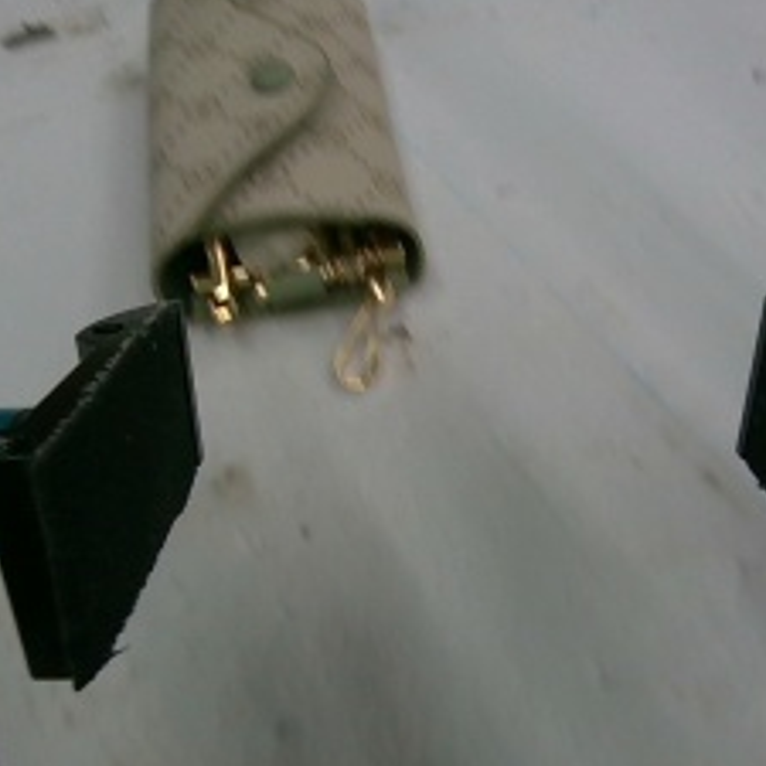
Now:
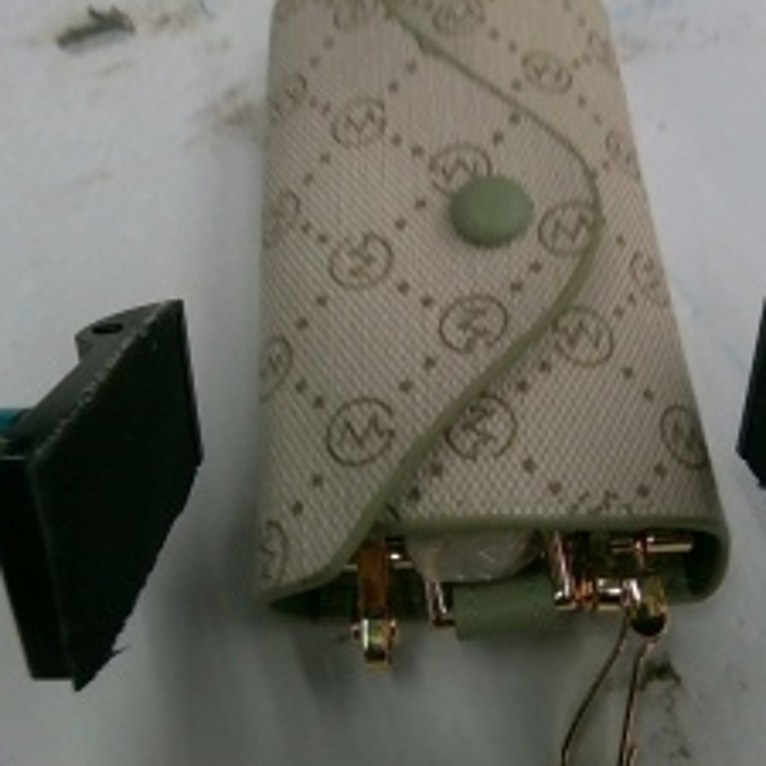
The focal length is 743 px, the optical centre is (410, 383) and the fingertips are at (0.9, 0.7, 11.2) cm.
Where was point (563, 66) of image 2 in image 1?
[324, 19]
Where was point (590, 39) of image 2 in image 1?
[345, 9]
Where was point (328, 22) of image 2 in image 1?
[181, 2]
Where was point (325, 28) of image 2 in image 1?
[179, 5]
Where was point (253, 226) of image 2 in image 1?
[144, 137]
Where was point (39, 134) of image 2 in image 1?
out of view
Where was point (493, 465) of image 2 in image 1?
[274, 190]
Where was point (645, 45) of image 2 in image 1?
[399, 28]
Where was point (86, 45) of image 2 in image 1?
[23, 46]
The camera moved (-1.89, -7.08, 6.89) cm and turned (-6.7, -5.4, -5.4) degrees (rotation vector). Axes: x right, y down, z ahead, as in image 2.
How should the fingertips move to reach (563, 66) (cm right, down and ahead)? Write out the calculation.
Same point in image 1: (324, 19)
Lens distortion: small
With the camera's turn undone = (324, 19) rotated by (6.7, 5.4, 5.4) degrees = (432, -98)
Parallax in y = -98 − 66 = -164 px
Pixels from centre = -98 − 383 = -481 px
Depth = (focal length × move down − pixels from centre × move ahead) ÷ parallax = (743 × (-7.08) − (-481) × 6.89) ÷ (-164) = (-5260.44 − (-3314.09)) ÷ (-164) = -1946.35 ÷ (-164) = 11.9 cm
Right of the camera = (x − centre x) × depth ÷ focal length = (563 − 410) × 11.9 ÷ 743 = 2.5 cm
Down from the camera = (y − centre y) × depth ÷ focal length = (66 − 383) × 11.9 ÷ 743 = -5.1 cm
From the fingertips = (right, down, depth) − fingertips = (2.5, -5.1, 11.9) − (0.9, 0.7, 11.2) = (1.6, -5.8, 0.7) cm
Between the fingers? no
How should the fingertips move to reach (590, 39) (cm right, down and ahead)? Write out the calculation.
Same point in image 1: (345, 9)
Lens distortion: small
With the camera's turn undone = (345, 9) rotated by (6.7, 5.4, 5.4) degrees = (455, -108)
Parallax in y = -108 − 39 = -147 px
Pixels from centre = -108 − 383 = -491 px
Depth = (focal length × move down − pixels from centre × move ahead) ÷ parallax = (743 × (-7.08) − (-491) × 6.89) ÷ (-147) = (-5260.44 − (-3382.99)) ÷ (-147) = -1877.45 ÷ (-147) = 12.8 cm
Right of the camera = (x − centre x) × depth ÷ focal length = (590 − 410) × 12.8 ÷ 743 = 3.1 cm
Down from the camera = (y − centre y) × depth ÷ focal length = (39 − 383) × 12.8 ÷ 743 = -5.9 cm
From the fingertips = (right, down, depth) − fingertips = (3.1, -5.9, 12.8) − (0.9, 0.7, 11.2) = (2.2, -6.6, 1.6) cm
Between the fingers? no
